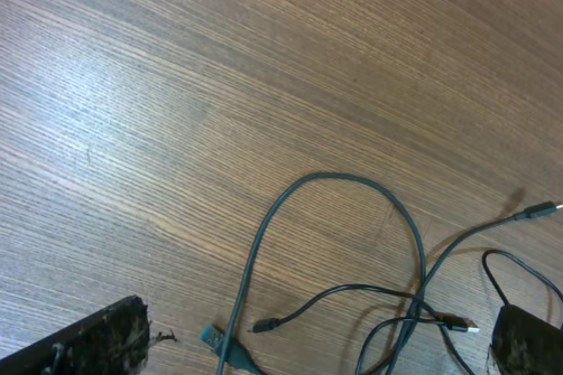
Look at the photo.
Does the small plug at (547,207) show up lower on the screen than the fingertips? no
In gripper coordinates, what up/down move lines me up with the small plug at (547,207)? down: 9.1 cm
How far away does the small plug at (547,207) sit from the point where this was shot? 34.0 cm
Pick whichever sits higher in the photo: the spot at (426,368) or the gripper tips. the gripper tips
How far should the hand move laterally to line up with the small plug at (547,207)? right: 20.9 cm
